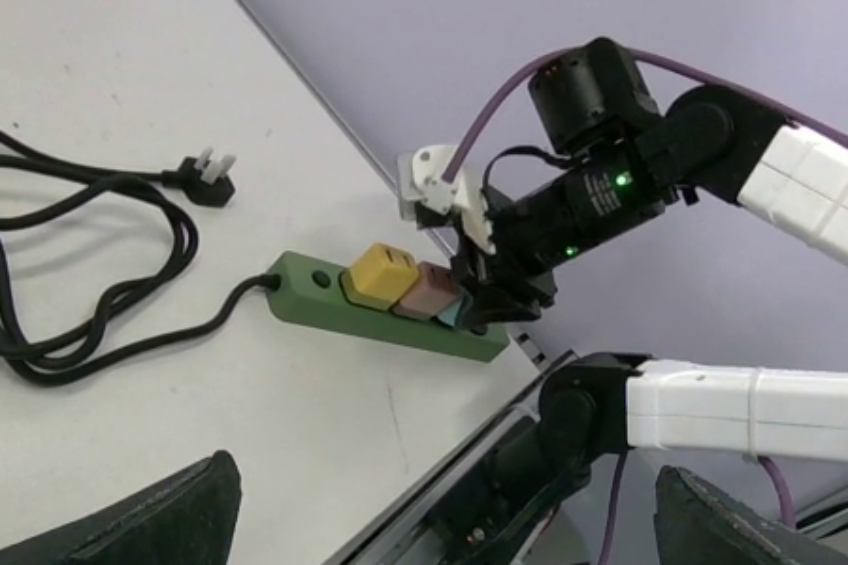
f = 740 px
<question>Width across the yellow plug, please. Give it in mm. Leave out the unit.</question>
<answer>54</answer>
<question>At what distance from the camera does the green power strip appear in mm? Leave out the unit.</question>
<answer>535</answer>
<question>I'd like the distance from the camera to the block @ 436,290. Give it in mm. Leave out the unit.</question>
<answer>584</answer>
